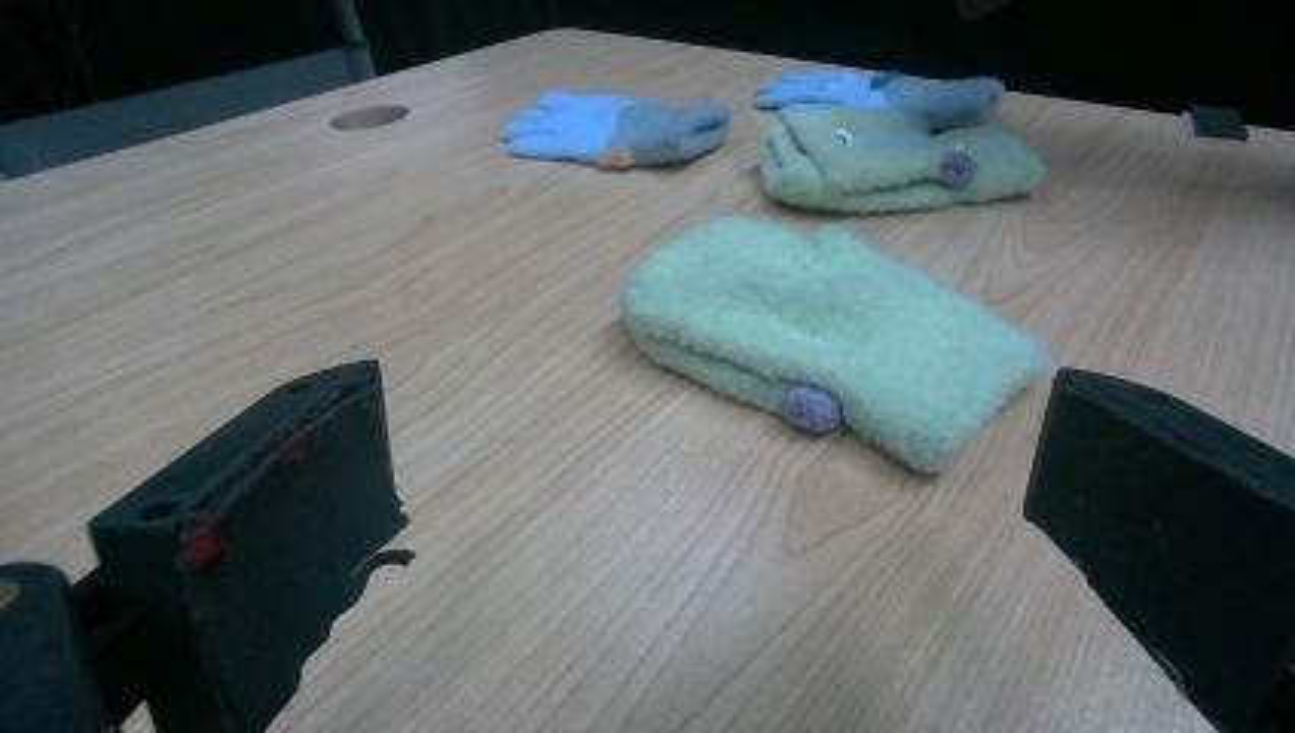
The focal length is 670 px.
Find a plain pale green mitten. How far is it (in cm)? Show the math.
Location: (820, 331)
Endpoints: (655, 251), (995, 412)
Size in pixels = √((995 - 655)² + (412 - 251)²) = 376 px
Physical size ≈ 10.7 cm
Depth = focal length · physical size / size in pixels = 670 · 10.7 / 376 = 19.1 cm
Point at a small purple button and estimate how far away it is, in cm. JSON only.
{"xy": [954, 163], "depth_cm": 27.6}
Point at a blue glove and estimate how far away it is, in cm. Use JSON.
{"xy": [609, 129], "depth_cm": 35.4}
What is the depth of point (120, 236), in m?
0.31
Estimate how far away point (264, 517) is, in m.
0.06
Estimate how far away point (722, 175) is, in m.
0.32
